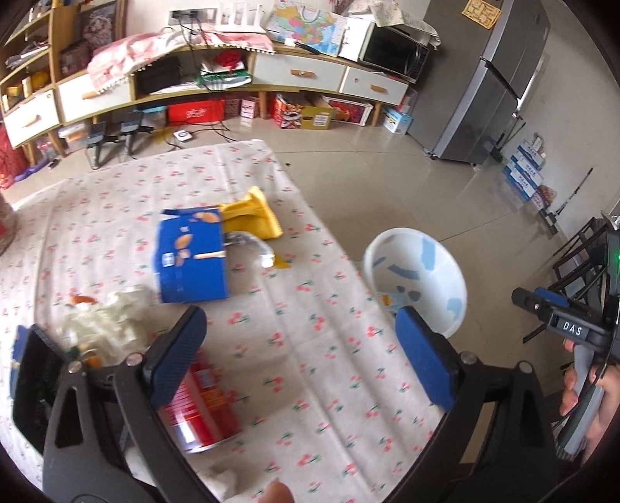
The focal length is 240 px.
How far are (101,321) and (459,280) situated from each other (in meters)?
0.462

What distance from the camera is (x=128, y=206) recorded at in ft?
0.814

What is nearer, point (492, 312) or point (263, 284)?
point (263, 284)

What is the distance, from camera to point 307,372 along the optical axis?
0.662ft

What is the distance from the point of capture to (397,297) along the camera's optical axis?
462 mm

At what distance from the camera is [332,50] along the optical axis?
3.104ft

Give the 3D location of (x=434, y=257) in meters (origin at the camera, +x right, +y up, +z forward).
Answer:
(0.218, -0.011, 0.379)

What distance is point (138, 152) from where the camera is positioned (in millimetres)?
754

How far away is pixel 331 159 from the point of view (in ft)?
3.287

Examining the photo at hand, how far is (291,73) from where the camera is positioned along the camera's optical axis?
0.891 metres

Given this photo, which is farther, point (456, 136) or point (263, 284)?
point (456, 136)

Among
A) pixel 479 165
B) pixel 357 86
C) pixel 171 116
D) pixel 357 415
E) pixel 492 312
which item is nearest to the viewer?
pixel 357 415

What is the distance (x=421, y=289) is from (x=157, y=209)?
0.463 meters

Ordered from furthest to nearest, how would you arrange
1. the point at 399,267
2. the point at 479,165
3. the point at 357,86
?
the point at 479,165, the point at 357,86, the point at 399,267

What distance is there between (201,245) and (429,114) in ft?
5.388

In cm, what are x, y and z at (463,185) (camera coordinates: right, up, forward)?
(102.1, 42.6, 130.6)

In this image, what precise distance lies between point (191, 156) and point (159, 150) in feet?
2.262

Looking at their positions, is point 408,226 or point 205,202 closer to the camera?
point 205,202

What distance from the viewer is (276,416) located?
0.562ft

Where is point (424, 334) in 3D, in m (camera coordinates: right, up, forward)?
(0.046, -0.033, 0.084)

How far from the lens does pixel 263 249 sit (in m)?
0.264

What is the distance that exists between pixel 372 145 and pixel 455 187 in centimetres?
58.3

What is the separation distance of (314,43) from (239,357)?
4.567ft
